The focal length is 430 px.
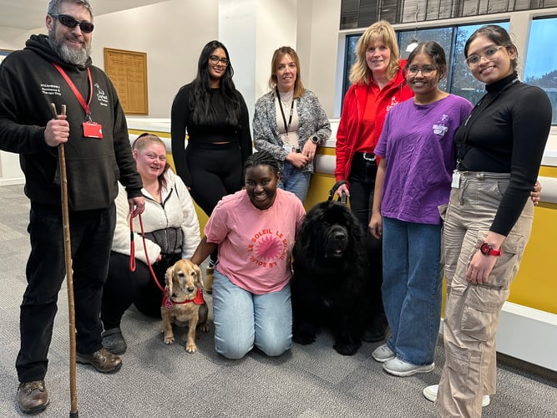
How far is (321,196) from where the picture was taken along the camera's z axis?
2912 millimetres

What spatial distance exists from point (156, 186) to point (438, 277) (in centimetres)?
162

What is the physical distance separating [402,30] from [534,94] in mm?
8336

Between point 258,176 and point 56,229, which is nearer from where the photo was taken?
point 56,229

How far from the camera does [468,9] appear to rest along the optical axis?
7.86m

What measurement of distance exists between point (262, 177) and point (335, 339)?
1.03 meters

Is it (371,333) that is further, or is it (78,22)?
(371,333)

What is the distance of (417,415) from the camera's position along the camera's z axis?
1864 mm

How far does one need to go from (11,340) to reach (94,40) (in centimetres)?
611

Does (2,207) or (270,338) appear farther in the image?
(2,207)

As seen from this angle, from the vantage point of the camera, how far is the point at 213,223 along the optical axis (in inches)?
91.4

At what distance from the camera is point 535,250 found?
85.7 inches

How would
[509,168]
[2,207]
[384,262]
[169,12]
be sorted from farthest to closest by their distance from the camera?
[169,12] → [2,207] → [384,262] → [509,168]

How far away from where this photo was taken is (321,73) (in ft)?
30.8

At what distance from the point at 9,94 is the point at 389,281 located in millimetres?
1849

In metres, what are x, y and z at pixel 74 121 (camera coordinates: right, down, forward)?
(-0.78, -0.33, 1.61)

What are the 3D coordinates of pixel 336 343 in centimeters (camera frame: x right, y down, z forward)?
(32, 74, 239)

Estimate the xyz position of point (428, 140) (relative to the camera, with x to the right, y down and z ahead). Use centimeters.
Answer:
(64, -29, 185)

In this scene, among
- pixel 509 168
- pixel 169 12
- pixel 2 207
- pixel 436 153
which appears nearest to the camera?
pixel 509 168

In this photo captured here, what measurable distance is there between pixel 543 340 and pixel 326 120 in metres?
1.69

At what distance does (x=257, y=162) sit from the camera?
2162mm

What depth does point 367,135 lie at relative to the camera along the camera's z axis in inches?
90.1

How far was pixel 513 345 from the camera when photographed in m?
2.20
